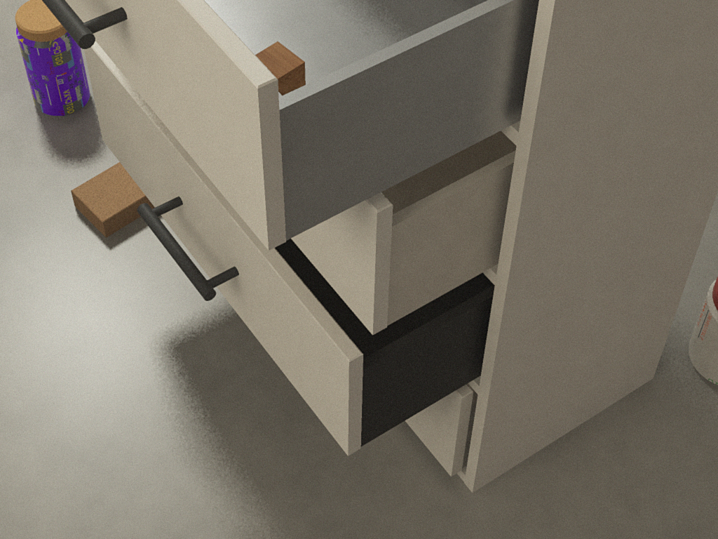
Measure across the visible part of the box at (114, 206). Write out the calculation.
True span ≈ 6.2 cm
Edge pixels: (95, 176), (126, 224)
Apparent span = sqrt((126 - 95)^2 + (224 - 176)^2) = 57 px
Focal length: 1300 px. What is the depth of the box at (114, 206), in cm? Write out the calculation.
Distance = focal length * true span / apparent span = 1300 * 6.2 / 57 = 141.4 cm
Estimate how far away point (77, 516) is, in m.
1.144
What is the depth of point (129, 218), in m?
1.347
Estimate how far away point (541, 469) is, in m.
1.179
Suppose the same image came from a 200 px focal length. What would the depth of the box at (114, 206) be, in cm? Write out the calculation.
Distance = focal length * true span / apparent span = 200 * 6.2 / 57 = 21.8 cm
